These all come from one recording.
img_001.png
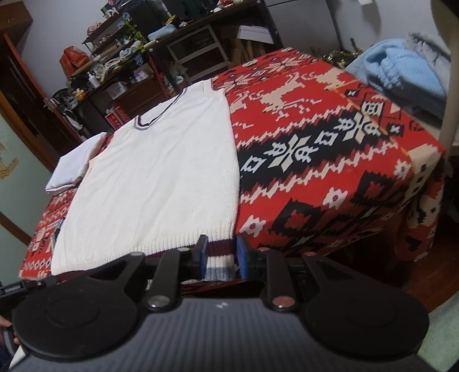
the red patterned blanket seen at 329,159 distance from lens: 19.8 centimetres
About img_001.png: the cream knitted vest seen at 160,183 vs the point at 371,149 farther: The cream knitted vest seen at 160,183
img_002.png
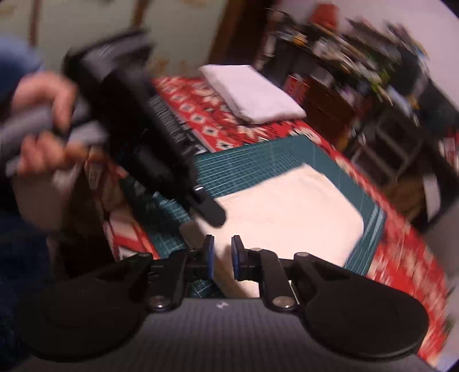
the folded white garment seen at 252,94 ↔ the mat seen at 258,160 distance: 22.5 centimetres
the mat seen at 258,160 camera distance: 35.1 centimetres
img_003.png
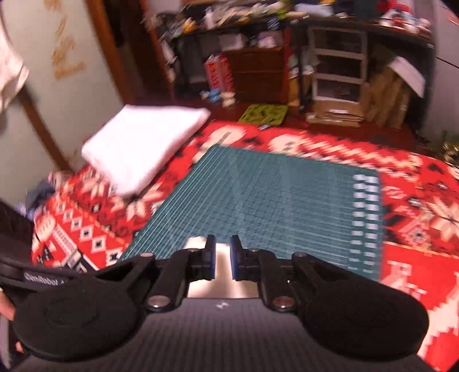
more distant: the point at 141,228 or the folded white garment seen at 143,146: The folded white garment seen at 143,146
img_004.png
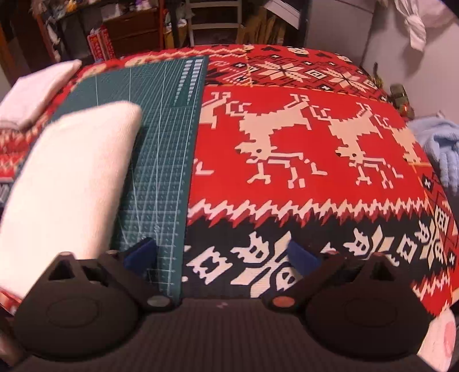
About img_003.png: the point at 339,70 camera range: 128.0 centimetres
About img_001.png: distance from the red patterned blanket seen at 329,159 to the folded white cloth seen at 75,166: 68.6 centimetres
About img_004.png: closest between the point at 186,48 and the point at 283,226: The point at 283,226
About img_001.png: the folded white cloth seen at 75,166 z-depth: 56.0 centimetres
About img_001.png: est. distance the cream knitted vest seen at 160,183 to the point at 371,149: 27.3 centimetres
